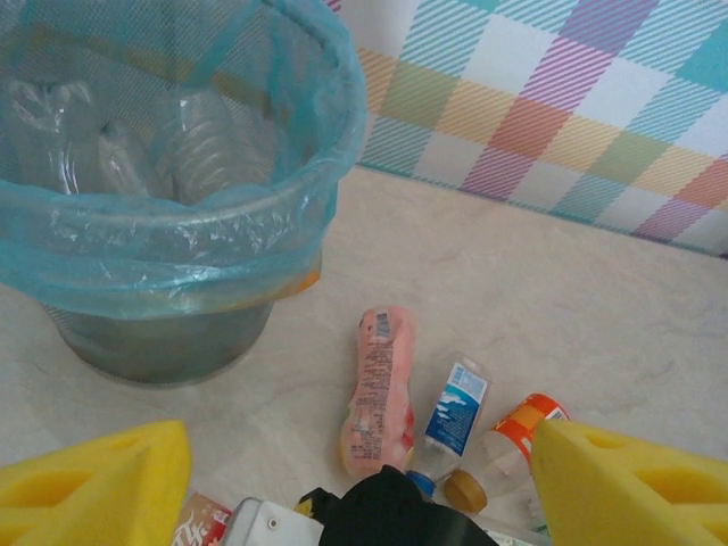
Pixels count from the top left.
To get the blue-labelled bottle located at (455, 415) closer to the gripper, should someone slide it right or left in the camera image?
A. left B. right
Answer:
A
If a robot asked for the leftmost of the orange-labelled bottle located at (518, 438) and the pink bottle located at (381, 387) picked the orange-labelled bottle located at (518, 438), did it make a mistake?
A. no B. yes
Answer:
B
After rotating the image a quarter turn to the right, would the orange-labelled bottle located at (518, 438) sit below or above the pink bottle located at (381, 387)?
A. below B. above
Answer:
A
In the camera's view, shifting the gripper which way, right or left, would narrow the sideways gap to the blue-labelled bottle located at (455, 415)?
A. left B. right
Answer:
B
